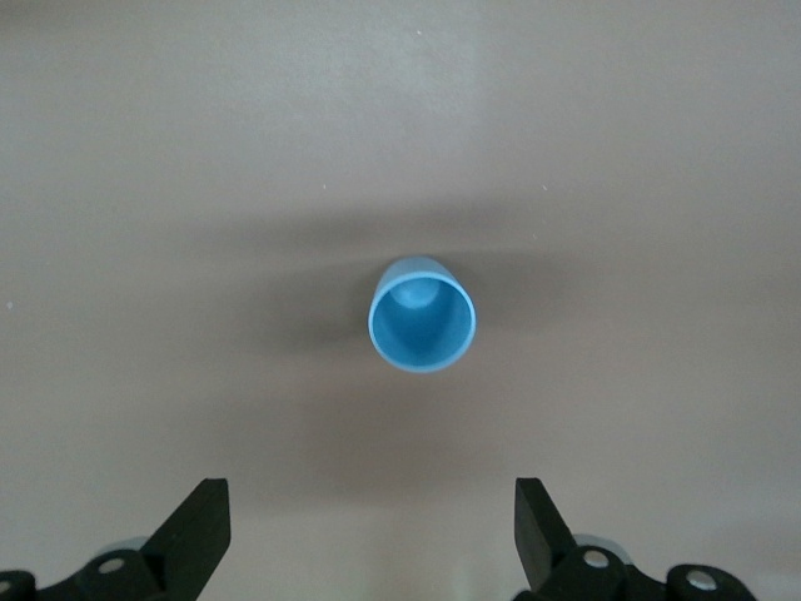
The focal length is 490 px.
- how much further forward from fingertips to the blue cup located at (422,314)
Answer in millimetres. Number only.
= 273
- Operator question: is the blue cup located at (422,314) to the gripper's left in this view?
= no
